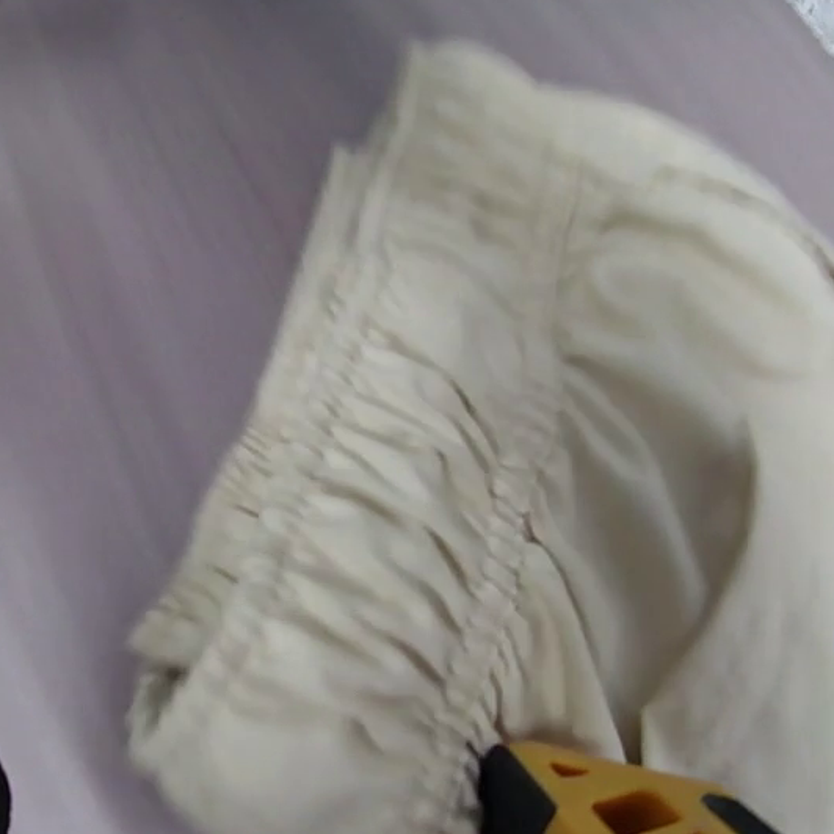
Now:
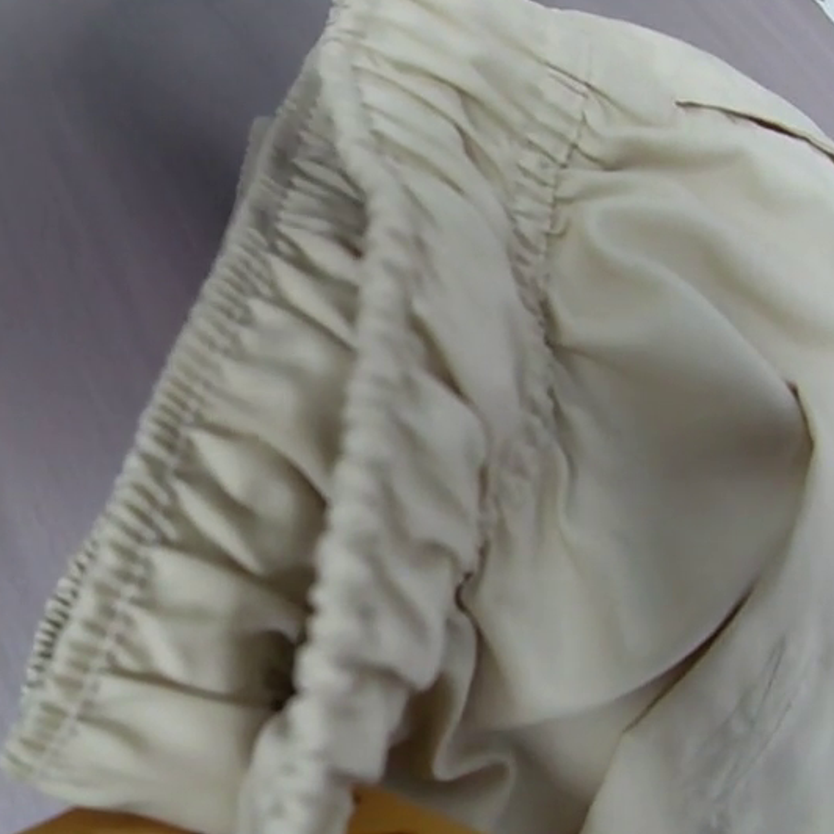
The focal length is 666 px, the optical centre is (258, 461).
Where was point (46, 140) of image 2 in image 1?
[216, 122]
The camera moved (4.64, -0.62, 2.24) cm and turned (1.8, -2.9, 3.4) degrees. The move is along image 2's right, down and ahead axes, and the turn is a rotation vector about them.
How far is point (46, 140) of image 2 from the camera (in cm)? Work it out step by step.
Match in image 1: (216, 122)
Lens distortion: too large to triangulate
Depth ≈ 15.0 cm
